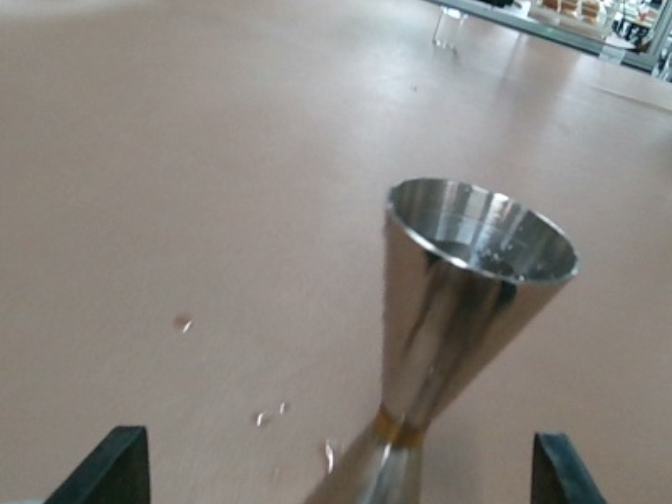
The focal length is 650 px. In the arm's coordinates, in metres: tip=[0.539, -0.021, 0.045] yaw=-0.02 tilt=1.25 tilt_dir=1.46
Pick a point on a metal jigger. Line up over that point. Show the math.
Metal jigger: at (464, 289)
Going straight down, the gripper lands at: (340, 463)
Gap right in the picture ≈ 0.013 m
Gap up in the picture ≈ -0.008 m, ignoring height (the point only appears above the landing spot because of the viewpoint)
Picture right, in the arm's axes = (cos(yaw), sin(yaw)) = (cos(-0.02), sin(-0.02)) = (1.000, -0.020)
Picture up, in the arm's axes = (-sin(yaw), cos(yaw)) = (0.020, 1.000)
Move = gap right * picture right + gap up * picture up = 0.013 * (1.000, -0.020) + (-0.008) * (0.020, 1.000) = (0.013, -0.008) m
Goal = tip + move = (0.539, -0.021) + (0.013, -0.008) = (0.552, -0.029) m
Length of the move = sqrt(0.013^2 + (-0.008)^2) = 0.015 m
Lined up already (within 0.02 m)? 0.015 < 0.02, so yes
